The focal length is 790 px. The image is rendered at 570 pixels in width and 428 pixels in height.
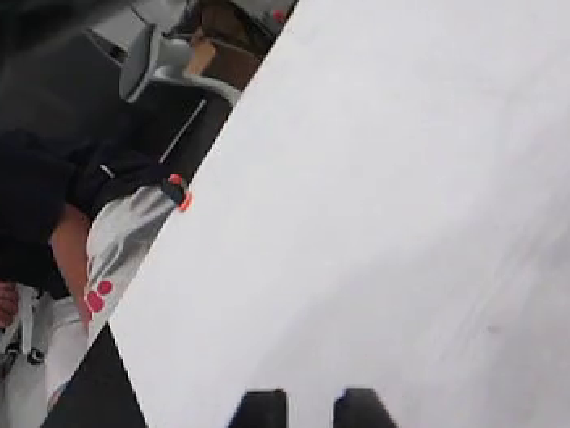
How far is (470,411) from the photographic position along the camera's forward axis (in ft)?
1.04

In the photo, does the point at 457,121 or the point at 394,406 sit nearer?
the point at 394,406

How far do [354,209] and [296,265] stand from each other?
0.173 feet

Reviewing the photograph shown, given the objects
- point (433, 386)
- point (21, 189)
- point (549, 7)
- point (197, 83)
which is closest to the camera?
point (433, 386)

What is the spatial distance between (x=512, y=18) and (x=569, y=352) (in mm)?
195

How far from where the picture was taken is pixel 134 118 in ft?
5.16

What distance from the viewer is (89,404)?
0.64m

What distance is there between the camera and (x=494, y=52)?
0.41 metres

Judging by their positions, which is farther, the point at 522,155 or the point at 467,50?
the point at 467,50

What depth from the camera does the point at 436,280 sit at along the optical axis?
0.37 m

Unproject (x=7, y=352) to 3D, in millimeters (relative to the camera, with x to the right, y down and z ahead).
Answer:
(-1154, 579, 3332)

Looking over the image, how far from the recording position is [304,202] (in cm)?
50.5

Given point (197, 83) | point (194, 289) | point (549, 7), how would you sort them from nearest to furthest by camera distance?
1. point (549, 7)
2. point (194, 289)
3. point (197, 83)

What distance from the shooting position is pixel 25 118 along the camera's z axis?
4.931 feet

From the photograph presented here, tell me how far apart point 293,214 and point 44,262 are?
97.9 cm

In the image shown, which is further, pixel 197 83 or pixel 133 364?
pixel 197 83

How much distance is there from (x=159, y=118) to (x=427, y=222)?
1304 mm

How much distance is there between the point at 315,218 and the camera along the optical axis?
0.48 metres

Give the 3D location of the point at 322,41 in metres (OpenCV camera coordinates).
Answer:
(0.028, -0.129, 0.594)

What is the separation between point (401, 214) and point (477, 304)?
0.285ft

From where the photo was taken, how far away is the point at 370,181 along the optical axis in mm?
453

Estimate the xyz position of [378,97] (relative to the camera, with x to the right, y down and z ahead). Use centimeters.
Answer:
(5.8, -7.2, 48.8)

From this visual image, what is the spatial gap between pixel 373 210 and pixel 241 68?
6.180 feet
